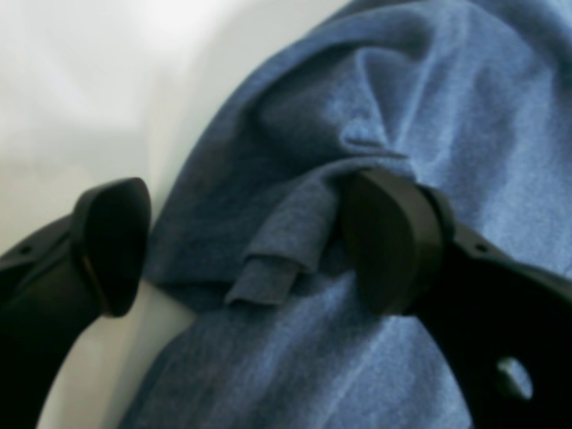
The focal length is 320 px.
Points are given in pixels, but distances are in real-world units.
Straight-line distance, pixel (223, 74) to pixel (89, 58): five centimetres.
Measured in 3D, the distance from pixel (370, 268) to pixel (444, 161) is seven centimetres.
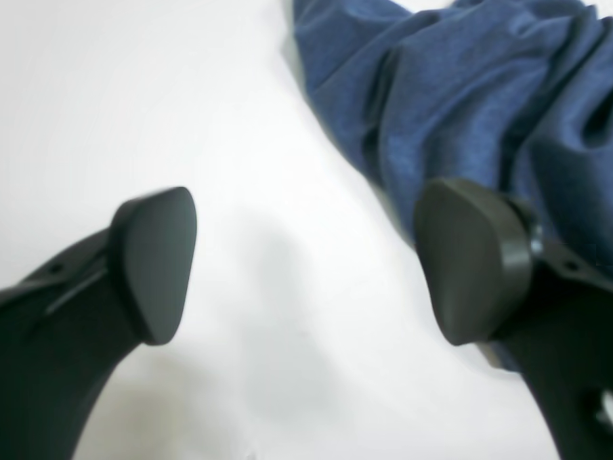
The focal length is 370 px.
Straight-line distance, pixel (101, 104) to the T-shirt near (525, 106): thirty-two centimetres.
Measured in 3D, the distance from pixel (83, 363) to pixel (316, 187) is twenty centimetres.
